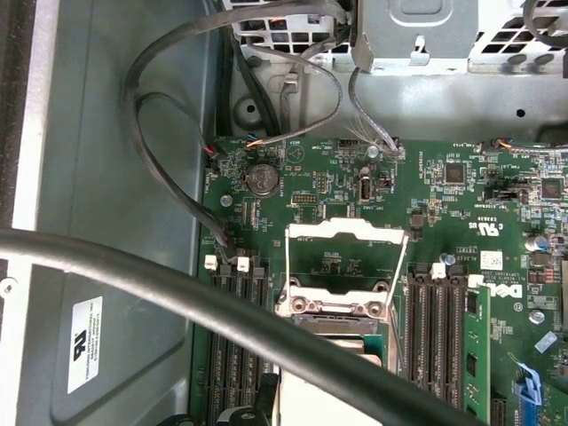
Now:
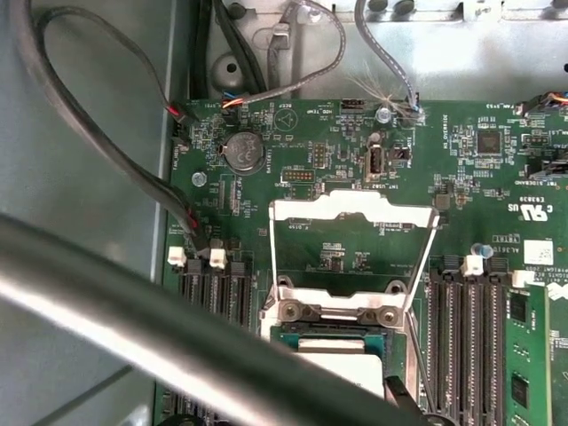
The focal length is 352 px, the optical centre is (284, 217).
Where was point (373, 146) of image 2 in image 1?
[363, 178]
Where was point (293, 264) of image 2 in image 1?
[300, 268]
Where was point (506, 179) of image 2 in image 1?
[467, 203]
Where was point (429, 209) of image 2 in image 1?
[402, 231]
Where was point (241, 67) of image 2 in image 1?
[259, 108]
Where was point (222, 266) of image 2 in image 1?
[246, 270]
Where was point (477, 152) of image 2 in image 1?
[446, 181]
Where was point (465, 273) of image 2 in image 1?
[432, 277]
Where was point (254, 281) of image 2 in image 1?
[270, 282]
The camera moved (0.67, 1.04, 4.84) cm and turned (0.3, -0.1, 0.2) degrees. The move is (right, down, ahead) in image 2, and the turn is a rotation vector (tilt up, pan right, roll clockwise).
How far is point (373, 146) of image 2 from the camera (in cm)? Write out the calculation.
Match in image 1: (363, 178)
Lens distortion: small
Without the rotation = (363, 178) rotated by (-0.3, 0.1, -0.2) degrees = (363, 180)
Disparity in y = 180 - 146 = 34 px
Pixels from centre = 180 - 217 = -37 px
Depth = (focal length · move down - pixels from centre · move ahead) / disparity = (352 · 1.04 - (-37) · 4.84) / 34 = (366.08 - (-179.08)) / 34 = 545.16 / 34 = 16.0 cm
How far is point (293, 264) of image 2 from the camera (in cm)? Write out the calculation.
Match in image 1: (300, 268)
Lens distortion: small
Without the rotation = (300, 268) rotated by (-0.3, 0.1, -0.2) degrees = (301, 270)
Disparity in x = 301 - 293 = 8 px, too small to triangulate
Estimated depth ≈ 17.7 cm
